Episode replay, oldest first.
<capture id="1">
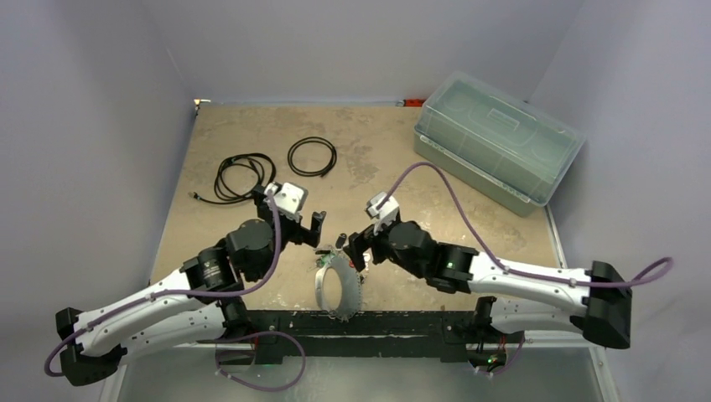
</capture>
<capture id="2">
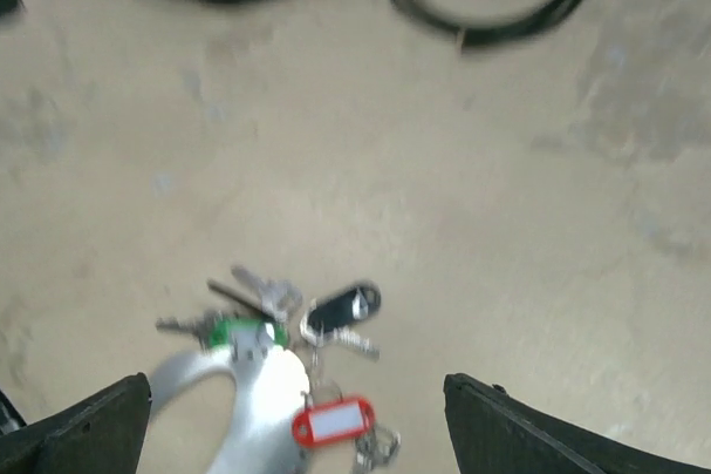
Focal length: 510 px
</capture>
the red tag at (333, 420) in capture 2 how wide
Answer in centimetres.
The red tag at (333, 420) in capture 2: about 2.3 centimeters.
